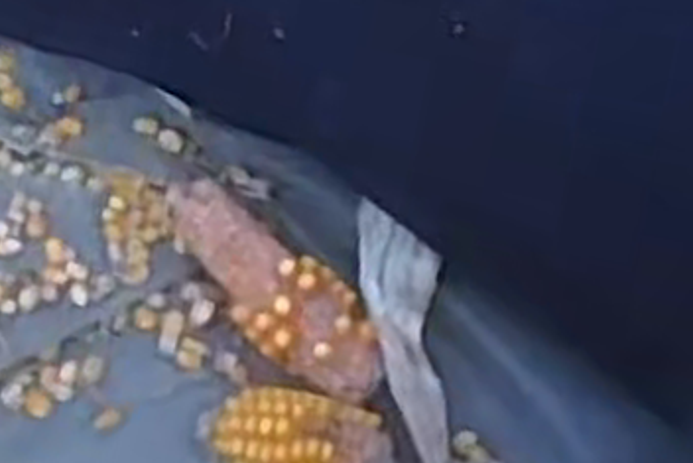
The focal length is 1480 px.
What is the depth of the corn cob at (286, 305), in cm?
56.5
